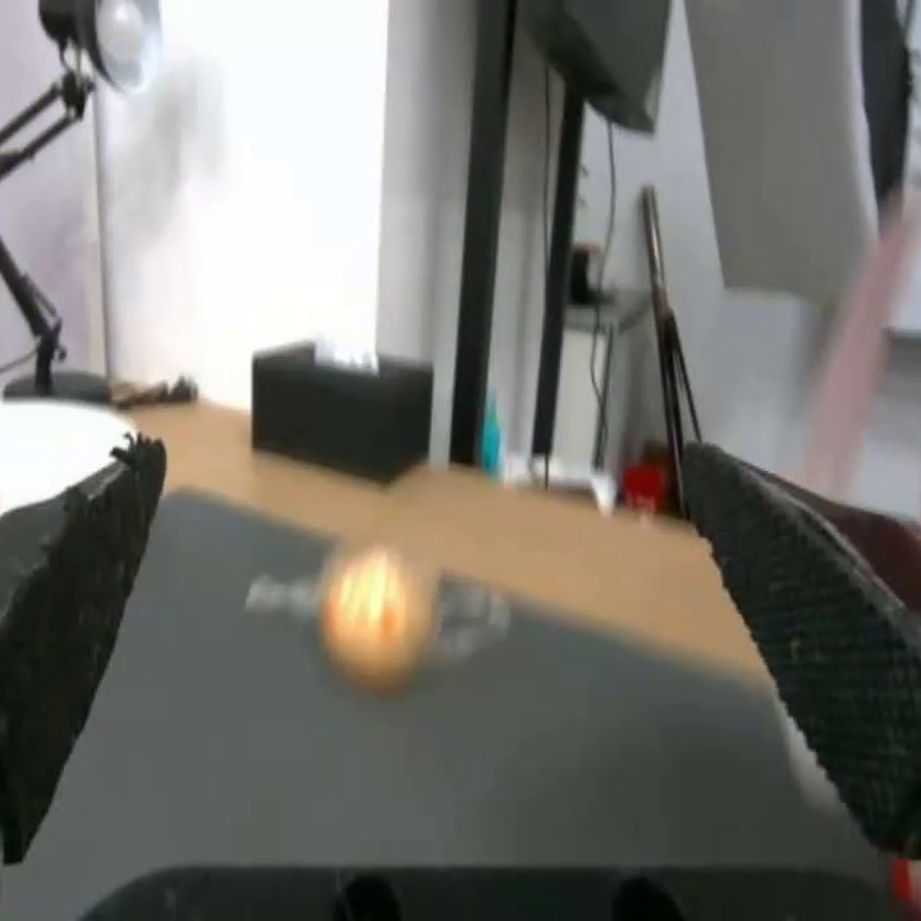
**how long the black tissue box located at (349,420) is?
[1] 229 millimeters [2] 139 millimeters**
1

